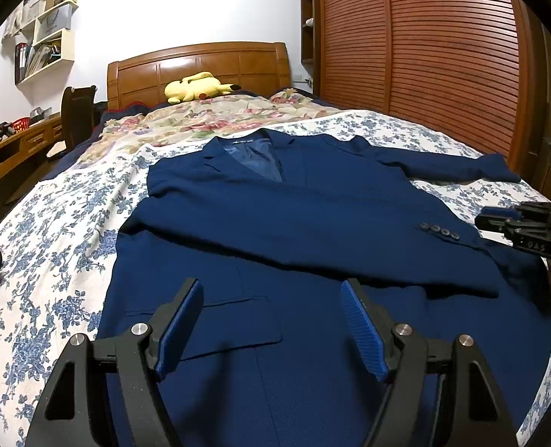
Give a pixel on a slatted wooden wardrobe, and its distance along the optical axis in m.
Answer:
[430,56], 0.597 m

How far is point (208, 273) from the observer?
0.643 feet

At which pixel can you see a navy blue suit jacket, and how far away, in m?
[296,234], 0.241 m

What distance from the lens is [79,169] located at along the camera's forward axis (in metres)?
0.503

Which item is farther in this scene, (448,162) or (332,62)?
(332,62)

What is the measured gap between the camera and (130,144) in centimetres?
67.0

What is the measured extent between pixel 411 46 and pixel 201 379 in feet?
3.914

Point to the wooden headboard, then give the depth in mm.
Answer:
[201,71], 1365 mm

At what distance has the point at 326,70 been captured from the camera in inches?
51.92

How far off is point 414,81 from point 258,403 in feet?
3.679

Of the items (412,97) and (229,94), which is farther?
(229,94)

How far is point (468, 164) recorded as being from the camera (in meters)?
0.398

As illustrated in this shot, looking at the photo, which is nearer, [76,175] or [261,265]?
[261,265]

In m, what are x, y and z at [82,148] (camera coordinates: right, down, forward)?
(-0.798, -0.312, 0.689)

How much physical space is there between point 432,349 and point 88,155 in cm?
98.6

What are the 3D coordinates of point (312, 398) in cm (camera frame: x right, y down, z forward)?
(2.2, 10.2, 10.7)

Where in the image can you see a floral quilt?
[209, 120]

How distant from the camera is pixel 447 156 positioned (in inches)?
16.55

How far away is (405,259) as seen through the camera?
7.76 inches

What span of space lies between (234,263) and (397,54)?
1.139m

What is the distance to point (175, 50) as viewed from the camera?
4.048 ft
